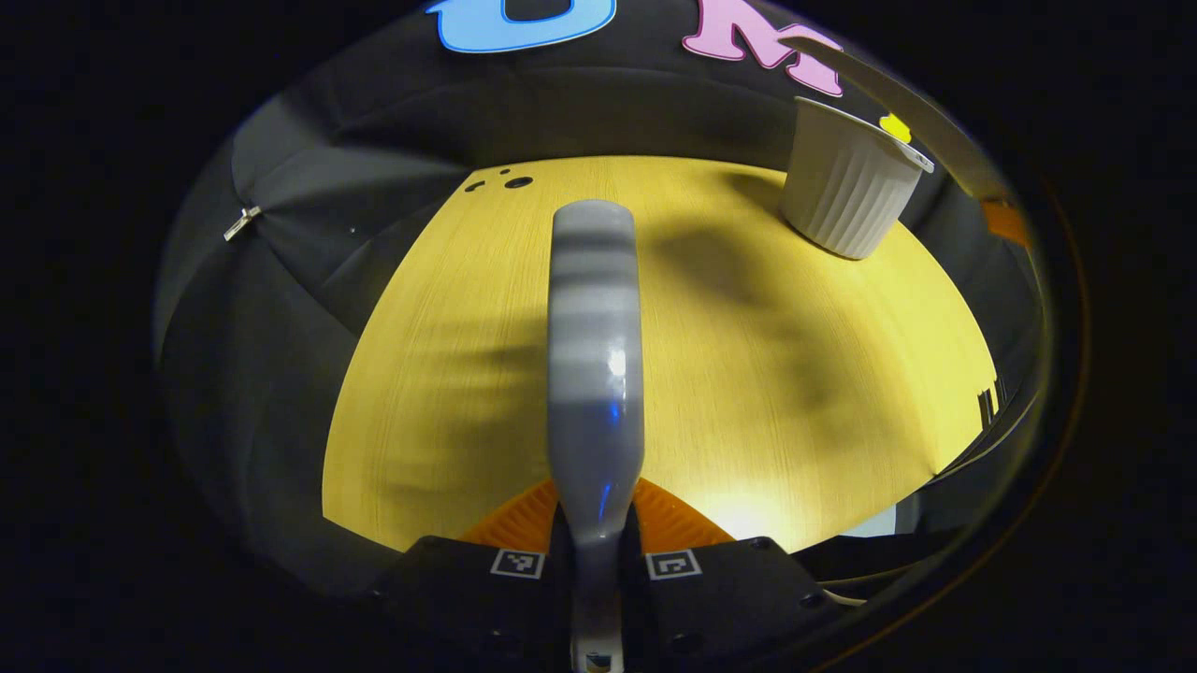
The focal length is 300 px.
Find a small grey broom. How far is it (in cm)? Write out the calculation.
Pixel: (596, 355)
Edges: (548, 437), (644, 436)
Span in the image = √((644 − 548)² + (437 − 436)²) = 96 px
True span ≈ 3.3 cm
Distance from the camera = focal length × true span ÷ span in the image = 300 × 3.3 ÷ 96 = 10.3 cm
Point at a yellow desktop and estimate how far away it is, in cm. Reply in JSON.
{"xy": [449, 374], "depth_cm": 22.7}
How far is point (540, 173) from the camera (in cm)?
44.3
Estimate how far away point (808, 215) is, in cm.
27.5
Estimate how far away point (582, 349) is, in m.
0.103
